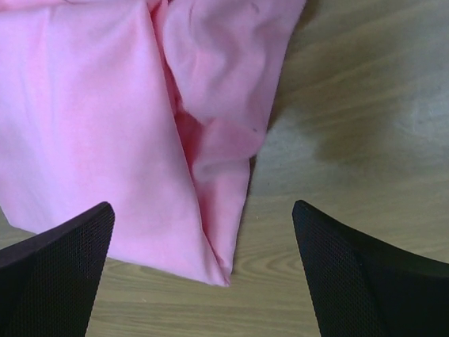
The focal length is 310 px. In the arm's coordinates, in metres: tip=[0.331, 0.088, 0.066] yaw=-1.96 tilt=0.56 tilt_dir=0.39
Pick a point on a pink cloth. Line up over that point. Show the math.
Pink cloth: pixel (120, 89)
Going straight down, the gripper lands at: (228, 173)
Offset right in the image ~ -0.047 m
Offset up in the image ~ 0.050 m
Image right, in the arm's axes = (cos(yaw), sin(yaw)) = (cos(-1.96), sin(-1.96)) = (-0.379, -0.925)
Image up, in the arm's axes = (-sin(yaw), cos(yaw)) = (0.925, -0.379)
Move = offset right * image right + offset up * image up = -0.047 * (-0.379, -0.925) + 0.050 * (0.925, -0.379) = (0.064, 0.025) m
Target = tip + move = (0.331, 0.088) + (0.064, 0.025) = (0.395, 0.113) m
Distance to move = sqrt(0.064**2 + 0.025**2) = 0.069 m
Lined up already (within 0.02 m)? 0.069 >= 0.02, so no
